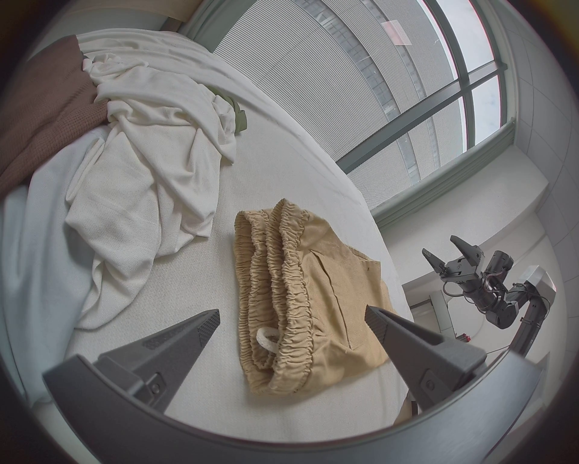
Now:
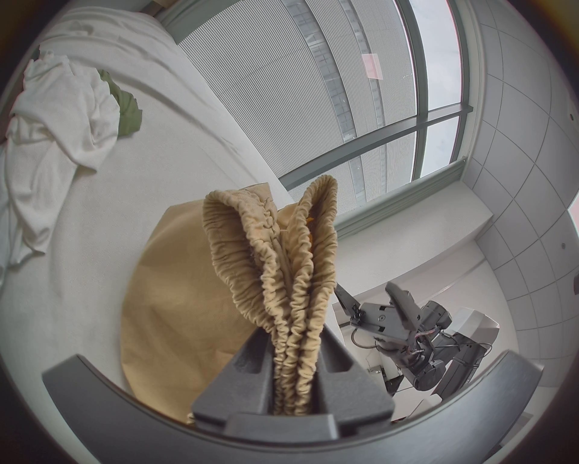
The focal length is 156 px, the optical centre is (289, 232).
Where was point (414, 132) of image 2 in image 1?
[460, 98]
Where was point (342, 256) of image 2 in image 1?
[404, 236]
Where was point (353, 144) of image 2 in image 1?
[400, 120]
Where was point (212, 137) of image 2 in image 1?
[286, 132]
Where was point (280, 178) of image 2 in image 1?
[338, 163]
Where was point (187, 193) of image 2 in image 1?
[295, 181]
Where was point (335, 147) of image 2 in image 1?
[385, 125]
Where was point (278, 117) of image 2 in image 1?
[325, 104]
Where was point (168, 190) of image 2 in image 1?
[284, 179]
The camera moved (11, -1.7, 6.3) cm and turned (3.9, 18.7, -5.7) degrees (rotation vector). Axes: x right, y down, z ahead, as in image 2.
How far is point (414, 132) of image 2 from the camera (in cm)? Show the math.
In image 1: (460, 98)
Lens distortion: too large to triangulate
Estimated depth: about 113.2 cm
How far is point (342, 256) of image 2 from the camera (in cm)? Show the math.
In image 1: (404, 236)
Lens distortion: too large to triangulate
Estimated depth: about 197.5 cm
